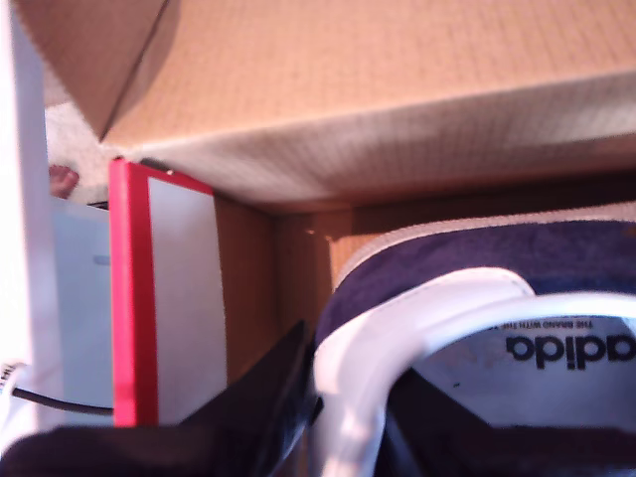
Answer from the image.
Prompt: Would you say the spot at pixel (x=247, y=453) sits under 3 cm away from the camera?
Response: no

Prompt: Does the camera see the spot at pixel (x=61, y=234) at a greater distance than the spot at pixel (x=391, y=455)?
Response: yes

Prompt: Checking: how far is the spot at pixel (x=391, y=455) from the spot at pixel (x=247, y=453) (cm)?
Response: 3.2 cm

